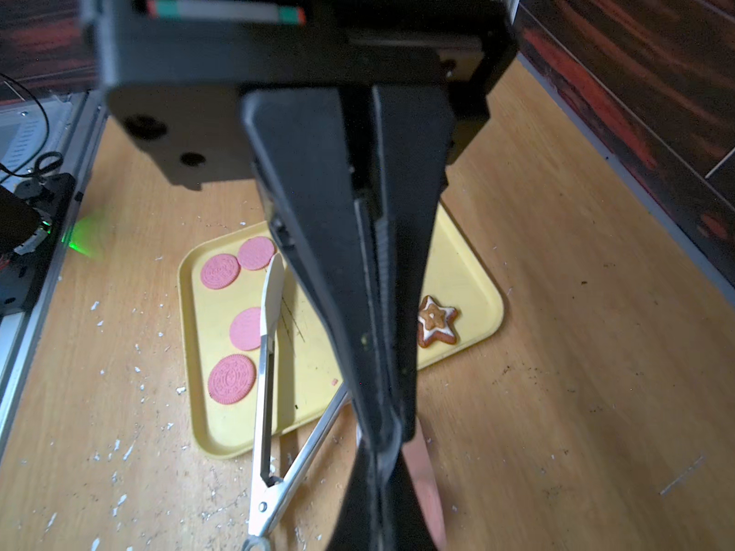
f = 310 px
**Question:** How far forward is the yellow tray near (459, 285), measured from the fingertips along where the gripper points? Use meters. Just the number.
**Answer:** 0.228

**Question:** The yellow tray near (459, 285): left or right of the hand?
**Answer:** right

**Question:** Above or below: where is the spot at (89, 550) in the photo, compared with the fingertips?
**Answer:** below

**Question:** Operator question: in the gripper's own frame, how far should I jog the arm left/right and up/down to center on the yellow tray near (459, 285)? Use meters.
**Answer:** 0.091 to the right; 0.071 down

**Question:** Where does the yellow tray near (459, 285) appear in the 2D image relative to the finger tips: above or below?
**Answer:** above

